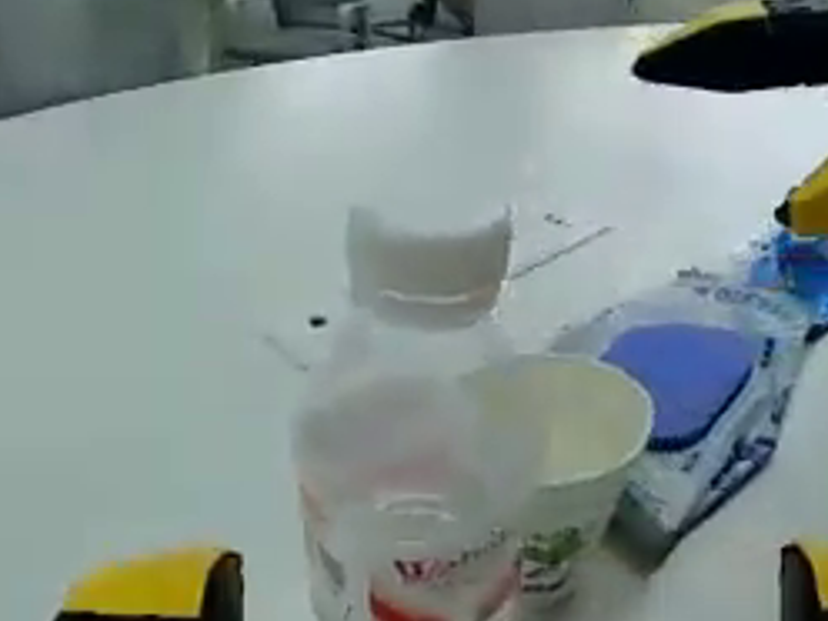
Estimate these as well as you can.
Seen from the camera, which direction should I sweep my arm to get from the white cap seen at 429,268 over to the white paper cup seen at 592,412: left or right? -> Right.
To move the view from the white paper cup seen at 592,412 over to the white cap seen at 429,268, should the camera pan right or left? -> Left.
